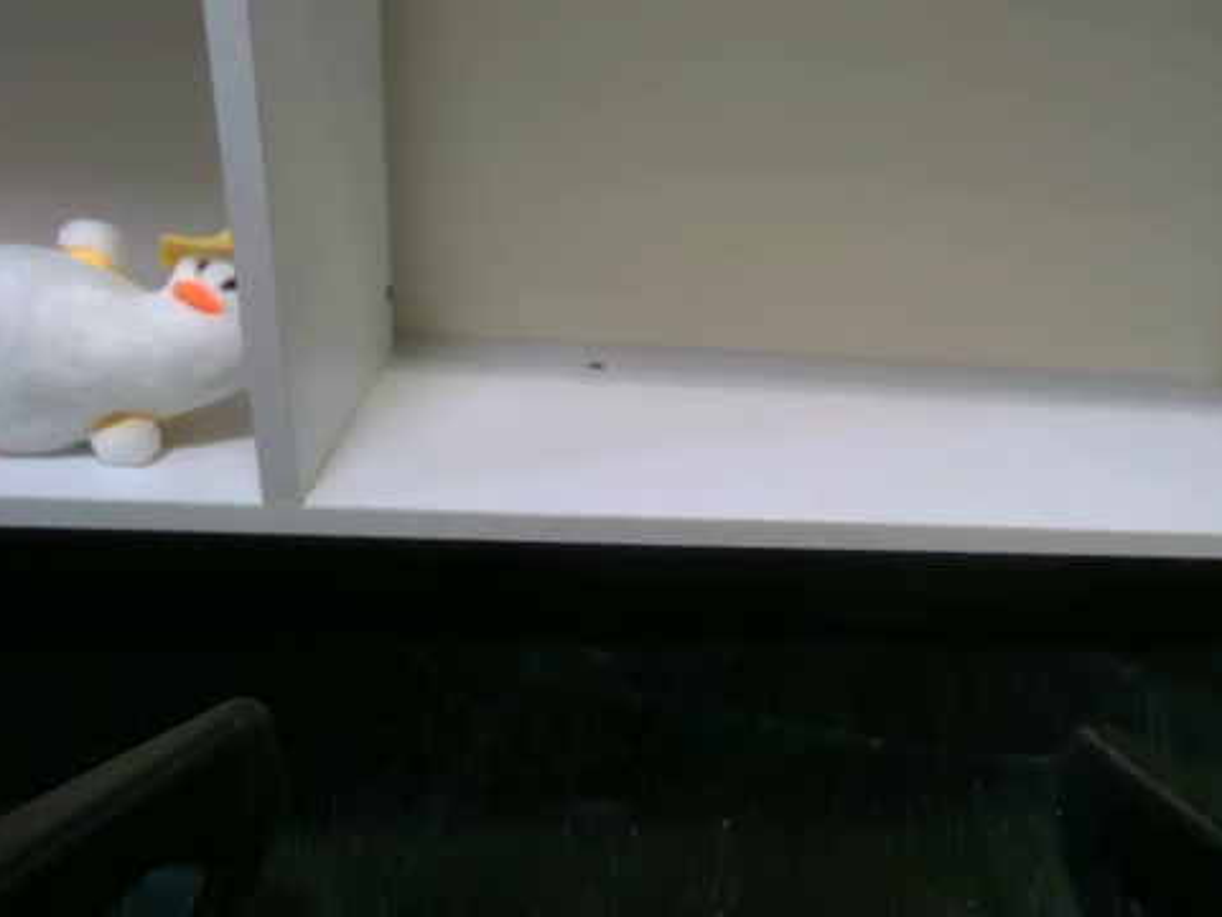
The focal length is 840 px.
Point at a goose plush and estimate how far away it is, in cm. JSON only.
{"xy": [67, 355], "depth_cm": 28.8}
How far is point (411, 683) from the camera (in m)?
0.359
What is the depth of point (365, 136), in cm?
39.3
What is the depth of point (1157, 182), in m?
0.477
